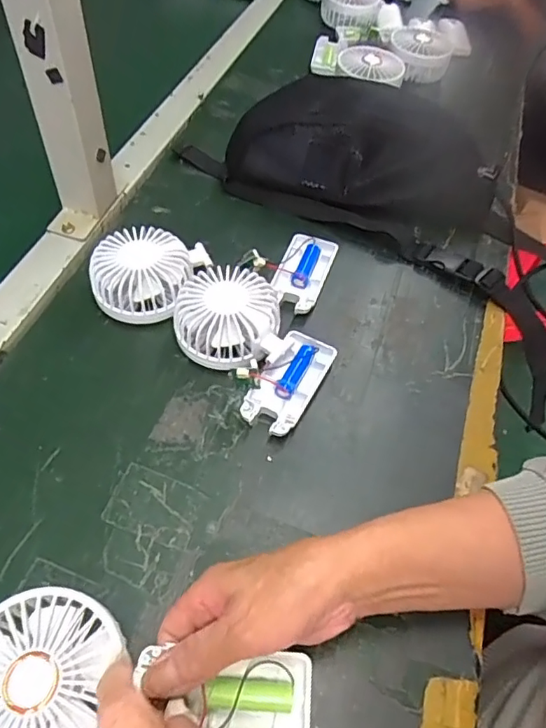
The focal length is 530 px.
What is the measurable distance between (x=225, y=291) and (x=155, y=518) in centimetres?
18.1

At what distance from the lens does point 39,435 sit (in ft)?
1.29

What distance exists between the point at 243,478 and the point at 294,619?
133 millimetres

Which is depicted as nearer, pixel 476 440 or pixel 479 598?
pixel 479 598

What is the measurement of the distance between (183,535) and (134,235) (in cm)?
25.8

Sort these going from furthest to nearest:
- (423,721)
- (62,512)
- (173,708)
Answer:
(62,512)
(423,721)
(173,708)

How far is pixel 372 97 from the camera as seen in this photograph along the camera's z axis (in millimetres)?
517

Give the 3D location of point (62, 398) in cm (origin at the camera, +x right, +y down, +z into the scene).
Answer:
(-16.4, 2.7, 41.3)

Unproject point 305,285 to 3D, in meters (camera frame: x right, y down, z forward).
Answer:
(0.030, -0.072, 0.490)

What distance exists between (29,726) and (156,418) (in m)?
0.20

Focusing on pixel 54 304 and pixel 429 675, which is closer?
pixel 429 675

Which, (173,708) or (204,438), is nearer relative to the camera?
(173,708)

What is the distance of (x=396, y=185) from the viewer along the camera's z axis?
0.54 metres

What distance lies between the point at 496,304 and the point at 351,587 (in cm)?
32.3

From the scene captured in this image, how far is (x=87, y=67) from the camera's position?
427 mm

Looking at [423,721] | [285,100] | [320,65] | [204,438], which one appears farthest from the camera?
[320,65]

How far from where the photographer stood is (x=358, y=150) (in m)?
0.52

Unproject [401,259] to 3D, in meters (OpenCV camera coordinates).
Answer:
(0.127, -0.104, 0.525)

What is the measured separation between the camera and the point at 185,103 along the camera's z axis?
2.135 feet

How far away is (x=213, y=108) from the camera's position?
0.65 metres

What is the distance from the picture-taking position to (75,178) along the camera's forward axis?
1.608 ft

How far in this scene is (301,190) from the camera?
55.1cm

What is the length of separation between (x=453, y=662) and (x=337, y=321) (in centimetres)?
27.1
